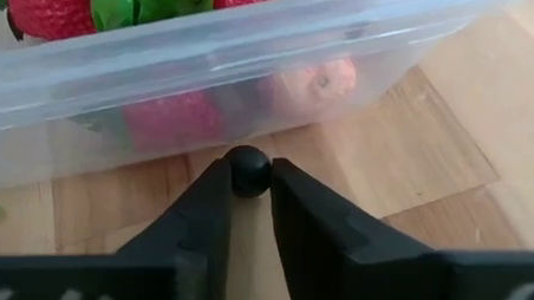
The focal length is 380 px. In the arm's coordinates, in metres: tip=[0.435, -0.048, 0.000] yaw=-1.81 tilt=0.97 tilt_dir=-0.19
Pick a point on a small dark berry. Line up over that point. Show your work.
Small dark berry: at (248, 170)
Spot straight below the gripper: (254, 175)
Offset right in the picture ≈ -0.001 m
Offset up in the picture ≈ 0.001 m
Picture right, in the arm's axes = (cos(yaw), sin(yaw)) = (cos(-1.81), sin(-1.81)) = (-0.237, -0.972)
Picture up, in the arm's axes = (-sin(yaw), cos(yaw)) = (0.972, -0.237)
Move = offset right × picture right + offset up × picture up = -0.001 × (-0.237, -0.972) + 0.001 × (0.972, -0.237) = (0.001, 0.001) m
Goal = tip + move = (0.435, -0.048) + (0.001, 0.001) = (0.436, -0.047) m
Length of the move = √(0.001² + 0.001²) = 0.001 m
Lined up to begin with (within 0.02 m)? 0.001 < 0.02, so yes
